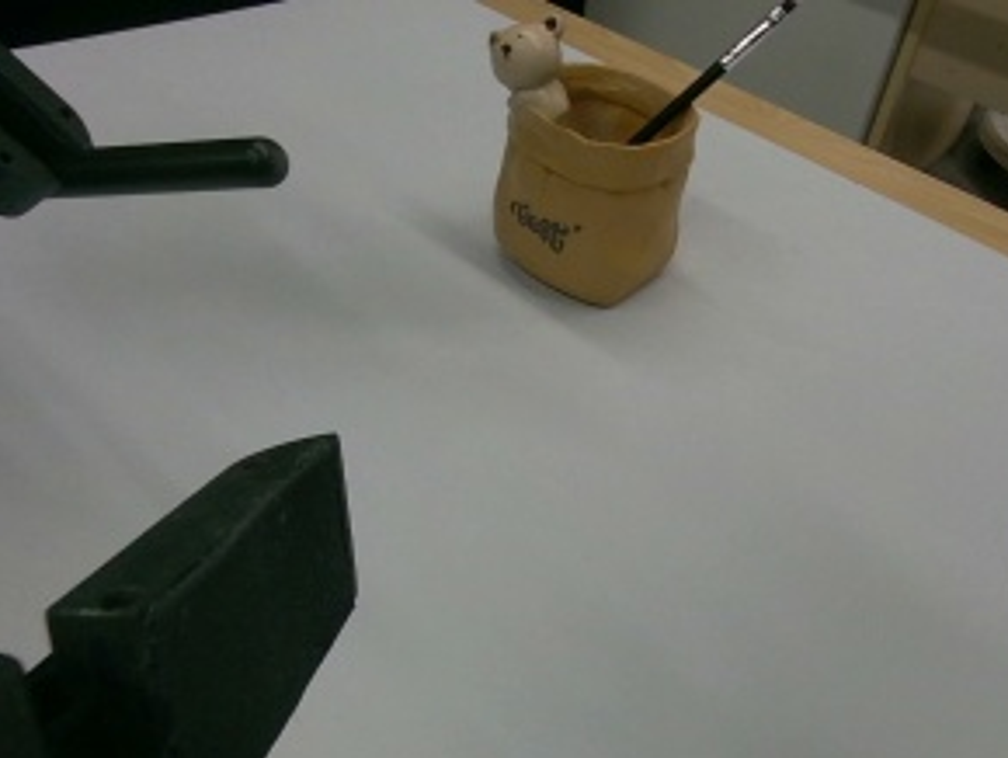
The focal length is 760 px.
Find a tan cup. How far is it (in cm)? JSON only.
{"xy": [589, 192], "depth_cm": 29.7}
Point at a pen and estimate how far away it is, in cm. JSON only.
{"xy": [752, 39], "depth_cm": 30.3}
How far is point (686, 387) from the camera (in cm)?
30.7
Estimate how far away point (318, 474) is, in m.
0.082
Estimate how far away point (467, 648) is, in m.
0.220
